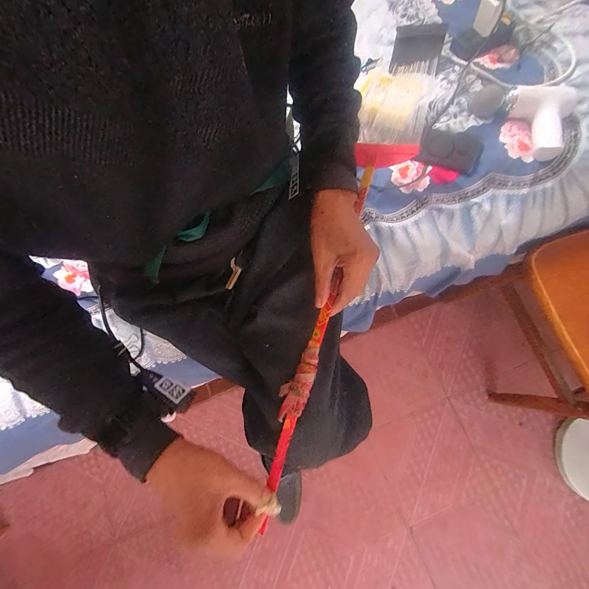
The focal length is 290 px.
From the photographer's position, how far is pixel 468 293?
95.7cm

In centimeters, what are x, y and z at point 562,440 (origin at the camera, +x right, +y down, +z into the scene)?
(84.6, 45.9, 89.9)

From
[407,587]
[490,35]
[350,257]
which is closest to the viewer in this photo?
[350,257]

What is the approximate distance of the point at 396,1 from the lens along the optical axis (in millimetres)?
655

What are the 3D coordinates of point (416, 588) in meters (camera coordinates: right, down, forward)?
(0.370, 0.890, 0.862)

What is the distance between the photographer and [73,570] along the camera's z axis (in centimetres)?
93.2

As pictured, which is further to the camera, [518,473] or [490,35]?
[518,473]

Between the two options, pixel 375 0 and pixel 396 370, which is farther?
pixel 396 370

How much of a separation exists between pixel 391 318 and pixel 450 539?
2.314ft

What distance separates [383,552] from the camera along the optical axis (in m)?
0.89

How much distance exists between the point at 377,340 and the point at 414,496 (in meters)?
0.51

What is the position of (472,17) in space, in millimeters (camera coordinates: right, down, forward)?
(371, -579, 596)

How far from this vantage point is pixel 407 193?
56.1 cm

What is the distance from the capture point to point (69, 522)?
0.97 metres

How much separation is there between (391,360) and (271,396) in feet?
2.50

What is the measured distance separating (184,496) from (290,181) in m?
0.39

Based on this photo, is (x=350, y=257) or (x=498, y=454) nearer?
(x=350, y=257)

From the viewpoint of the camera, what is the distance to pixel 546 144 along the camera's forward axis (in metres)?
0.52

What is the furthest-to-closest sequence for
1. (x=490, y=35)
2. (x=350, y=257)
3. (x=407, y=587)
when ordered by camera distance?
(x=407, y=587)
(x=490, y=35)
(x=350, y=257)

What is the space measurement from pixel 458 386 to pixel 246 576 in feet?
3.02

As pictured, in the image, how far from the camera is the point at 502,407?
37.27 inches

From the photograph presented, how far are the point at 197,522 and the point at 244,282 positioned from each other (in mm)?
278

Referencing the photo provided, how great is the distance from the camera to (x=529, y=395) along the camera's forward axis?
876 mm
